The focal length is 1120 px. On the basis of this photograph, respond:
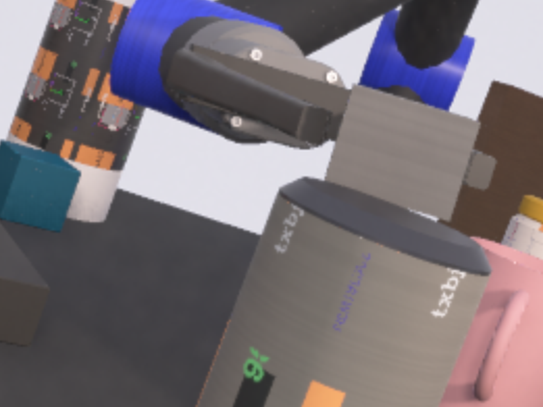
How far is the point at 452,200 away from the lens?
329mm

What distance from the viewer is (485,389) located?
2.020 feet

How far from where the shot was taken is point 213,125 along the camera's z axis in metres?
0.499

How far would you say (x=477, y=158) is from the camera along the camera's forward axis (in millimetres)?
355

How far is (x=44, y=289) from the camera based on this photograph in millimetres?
493

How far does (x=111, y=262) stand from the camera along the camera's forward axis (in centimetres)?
71.2

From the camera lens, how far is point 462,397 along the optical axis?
2.132 ft

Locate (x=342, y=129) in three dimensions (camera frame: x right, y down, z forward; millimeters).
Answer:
(21, -22, 329)

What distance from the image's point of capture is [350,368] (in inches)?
9.49

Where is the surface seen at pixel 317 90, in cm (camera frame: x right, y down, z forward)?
(1.9, -4.6, 45.6)

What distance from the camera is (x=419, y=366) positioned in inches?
9.67
